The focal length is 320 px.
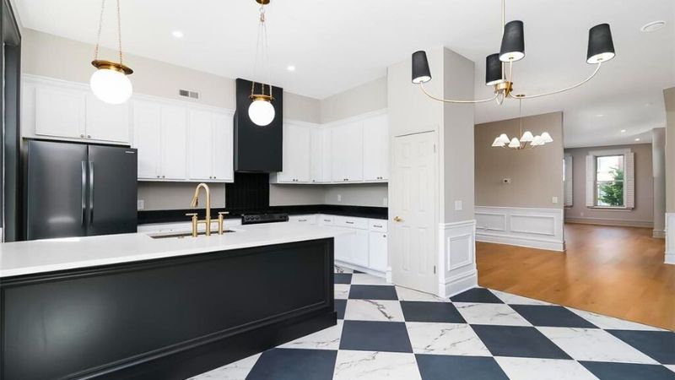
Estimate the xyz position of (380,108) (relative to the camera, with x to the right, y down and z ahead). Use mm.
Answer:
(645, -1209, 4707)

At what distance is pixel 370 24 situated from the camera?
3.20 metres

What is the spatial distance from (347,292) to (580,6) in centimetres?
368

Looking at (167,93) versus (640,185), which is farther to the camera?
(640,185)

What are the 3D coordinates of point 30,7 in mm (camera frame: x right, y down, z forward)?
(-2840, -1691, 2936)

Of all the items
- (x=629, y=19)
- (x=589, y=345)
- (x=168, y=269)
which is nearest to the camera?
(x=168, y=269)

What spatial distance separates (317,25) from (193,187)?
2802mm

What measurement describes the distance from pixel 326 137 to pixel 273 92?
1.16 m

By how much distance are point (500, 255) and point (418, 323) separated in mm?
3712

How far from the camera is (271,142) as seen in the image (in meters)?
4.93

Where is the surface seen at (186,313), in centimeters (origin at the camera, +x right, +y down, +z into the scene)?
(-101, 83, 213)

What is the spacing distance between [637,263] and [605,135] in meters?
5.21

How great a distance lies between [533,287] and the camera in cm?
399

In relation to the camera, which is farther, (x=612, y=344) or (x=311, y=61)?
(x=311, y=61)

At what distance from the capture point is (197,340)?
216cm

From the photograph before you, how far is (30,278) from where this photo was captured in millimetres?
1629

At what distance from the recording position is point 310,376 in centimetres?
212

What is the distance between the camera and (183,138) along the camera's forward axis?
13.9 feet

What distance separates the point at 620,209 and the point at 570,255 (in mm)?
6777

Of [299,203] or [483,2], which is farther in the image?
[299,203]

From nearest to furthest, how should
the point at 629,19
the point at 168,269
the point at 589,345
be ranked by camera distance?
the point at 168,269 → the point at 589,345 → the point at 629,19

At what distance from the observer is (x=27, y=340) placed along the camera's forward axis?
1639 mm

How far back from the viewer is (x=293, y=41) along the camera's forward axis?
11.8ft
